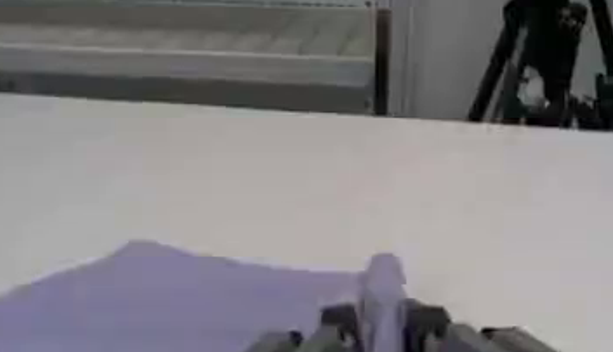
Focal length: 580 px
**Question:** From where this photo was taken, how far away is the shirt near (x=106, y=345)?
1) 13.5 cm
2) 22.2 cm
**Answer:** 2

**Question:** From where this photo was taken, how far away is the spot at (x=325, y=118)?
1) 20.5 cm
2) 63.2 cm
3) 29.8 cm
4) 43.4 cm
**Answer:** 4

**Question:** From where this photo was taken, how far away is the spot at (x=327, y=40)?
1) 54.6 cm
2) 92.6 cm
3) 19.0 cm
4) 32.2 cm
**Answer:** 2

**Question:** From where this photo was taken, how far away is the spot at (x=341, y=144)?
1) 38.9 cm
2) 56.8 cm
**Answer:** 1

